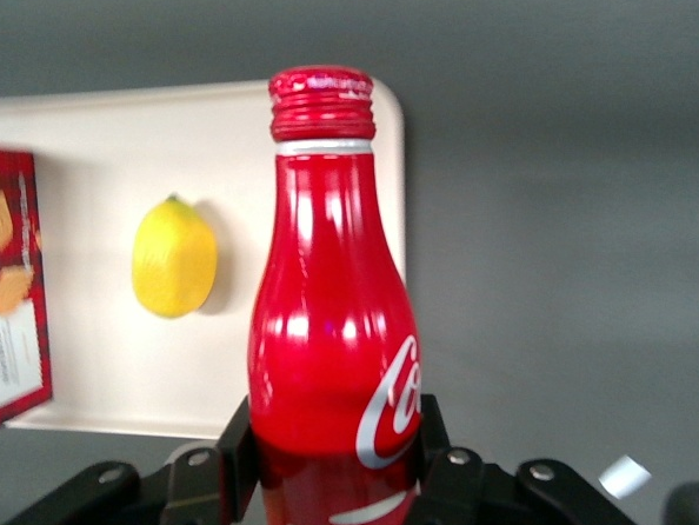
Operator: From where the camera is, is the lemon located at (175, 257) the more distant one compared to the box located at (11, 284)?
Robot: No
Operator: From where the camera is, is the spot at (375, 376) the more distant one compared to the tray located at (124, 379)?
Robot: No
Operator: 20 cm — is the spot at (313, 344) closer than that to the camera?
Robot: Yes
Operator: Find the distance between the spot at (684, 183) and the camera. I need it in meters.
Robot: 0.284 m
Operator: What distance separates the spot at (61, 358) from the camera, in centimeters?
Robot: 38.2 cm
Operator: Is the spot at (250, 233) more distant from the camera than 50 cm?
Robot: No
